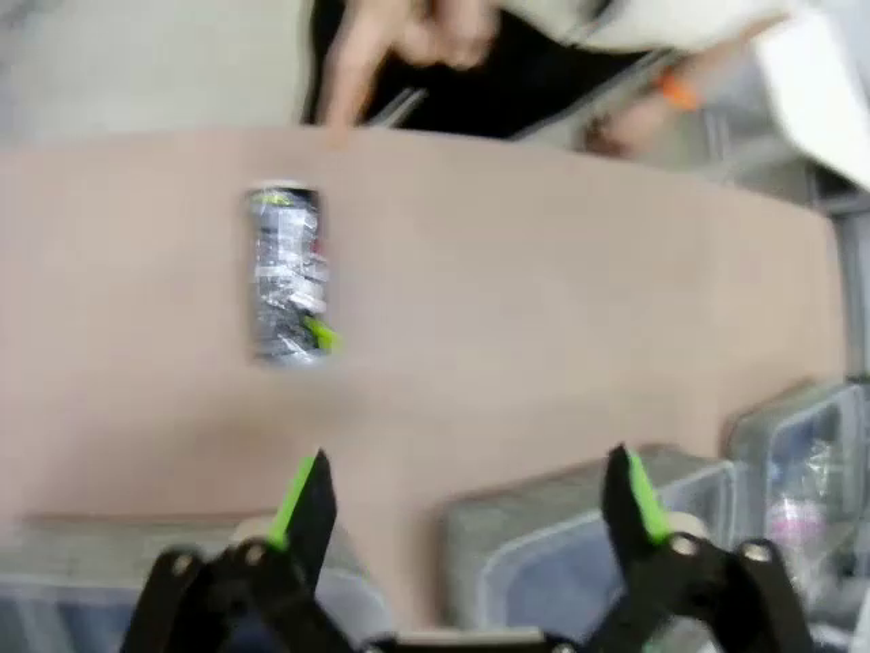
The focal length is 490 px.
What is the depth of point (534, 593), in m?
0.39
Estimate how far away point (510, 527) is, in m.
0.32
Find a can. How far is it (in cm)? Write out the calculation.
Pixel: (294, 336)
Endpoints: (284, 181), (296, 365)
Size in the image = √((296 - 284)² + (365 - 181)²) = 184 px
Actual size ≈ 11.3 cm
Distance = focal length · actual size / size in the image = 490 · 11.3 / 184 = 30.1 cm
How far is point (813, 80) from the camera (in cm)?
72.6
